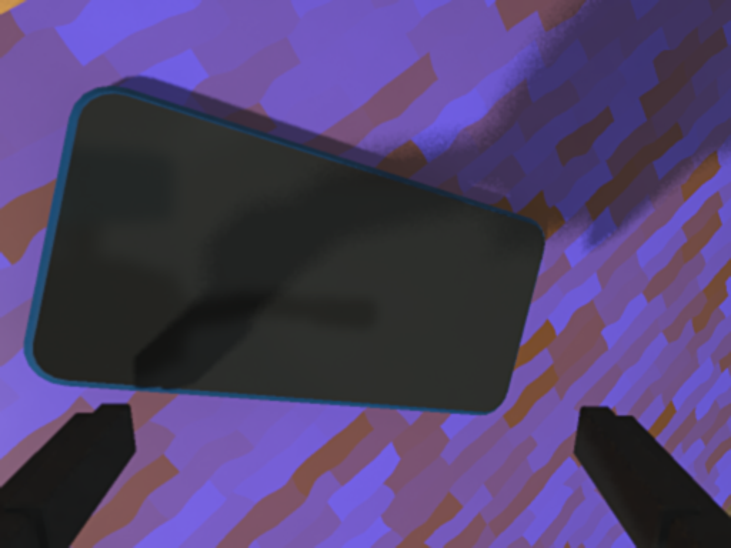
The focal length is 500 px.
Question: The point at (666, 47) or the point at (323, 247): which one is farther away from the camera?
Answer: The farther one is the point at (666, 47).

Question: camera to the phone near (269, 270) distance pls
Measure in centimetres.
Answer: I'd estimate 13.4 cm.

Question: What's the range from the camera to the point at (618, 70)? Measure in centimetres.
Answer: I'd say 18.9 cm.

